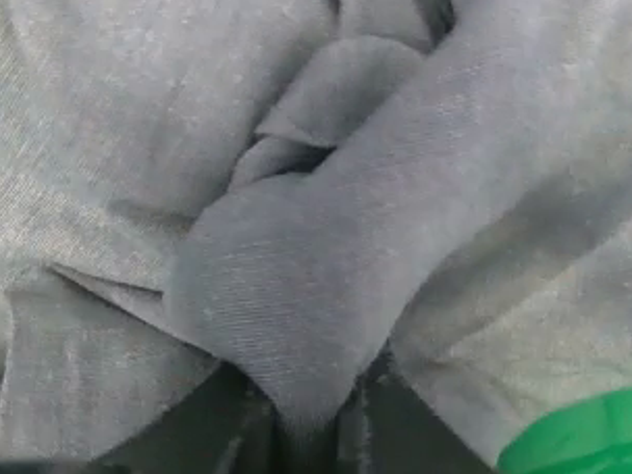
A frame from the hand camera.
The surface at x=624, y=265 appears at a camera distance of one hundred forty-nine millimetres.
The distance separating the surface at x=483, y=269 and the surface at x=624, y=265 is roughly twenty-seven millimetres.
Measured in 3D, the distance from the surface at x=304, y=273 to the surface at x=489, y=427 is sixty millimetres.
Comparing how far the surface at x=304, y=273 and the surface at x=489, y=427 are from the camera, the nearer is the surface at x=304, y=273.
Ranking the surface at x=479, y=5 and the surface at x=9, y=283 by depth, the farther comes out as the surface at x=9, y=283.
Seen from the camera, the surface at x=364, y=42 lies at a depth of one hundred thirty-eight millimetres.
The depth of the surface at x=483, y=269 is one hundred forty-nine millimetres.
